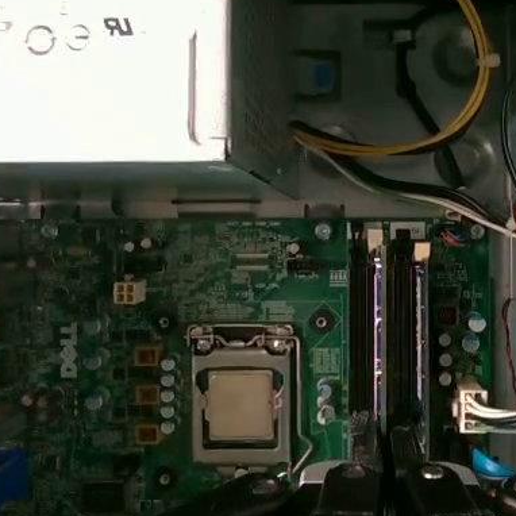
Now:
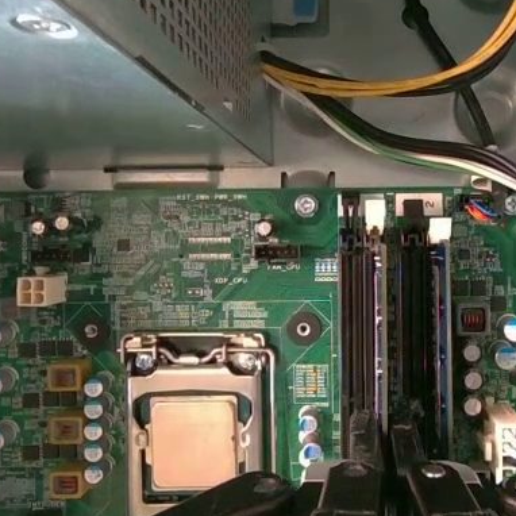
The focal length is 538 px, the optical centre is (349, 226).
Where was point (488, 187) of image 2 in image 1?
[458, 218]
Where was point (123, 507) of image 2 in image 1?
[188, 452]
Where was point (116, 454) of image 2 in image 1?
[182, 413]
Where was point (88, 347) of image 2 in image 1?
[162, 334]
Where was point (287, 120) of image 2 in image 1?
[308, 165]
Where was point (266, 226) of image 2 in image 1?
[295, 246]
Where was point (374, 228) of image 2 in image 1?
[374, 250]
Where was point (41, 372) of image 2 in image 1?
[126, 352]
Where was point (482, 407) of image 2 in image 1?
[452, 379]
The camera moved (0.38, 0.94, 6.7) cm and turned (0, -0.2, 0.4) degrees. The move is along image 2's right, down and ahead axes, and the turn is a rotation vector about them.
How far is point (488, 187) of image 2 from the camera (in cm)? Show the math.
Match in image 1: (458, 218)
Lens distortion: small
Corrected for the turn = (458, 218) rotated by (0, 0.2, -0.4) degrees = (460, 217)
Disparity in y = 217 - 187 = 30 px
Pixels from centre = 217 - 226 = -9 px
Depth = (focal length * move down - pixels from centre * move ahead) / disparity = (538 * 0.94 - (-9) * 6.7) / 30 = (505.72 - (-60.3)) / 30 = 566.02 / 30 = 18.9 cm
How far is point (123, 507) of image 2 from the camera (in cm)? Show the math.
Match in image 1: (188, 452)
Lens distortion: small
Corrected for the turn = (188, 452) rotated by (0, 0.2, -0.4) degrees = (192, 453)
Disparity in x = 192 - 123 = 69 px
Pixels from centre = 192 - 349 = -157 px
Depth = (focal length * move right - pixels from centre * move ahead) / disparity = (538 * 0.38 - (-157) * 6.7) / 69 = (204.44 - (-1051.9)) / 69 = 1256.34 / 69 = 18.2 cm
